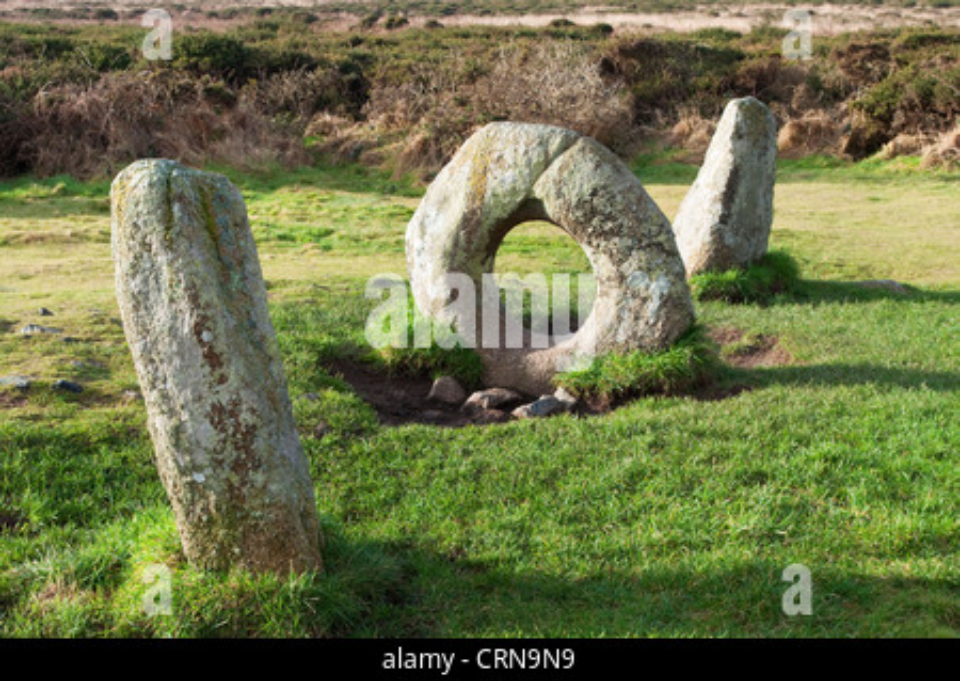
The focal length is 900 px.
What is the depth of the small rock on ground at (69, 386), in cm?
737.1
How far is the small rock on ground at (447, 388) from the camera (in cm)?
840.6
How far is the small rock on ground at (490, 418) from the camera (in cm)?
789.6
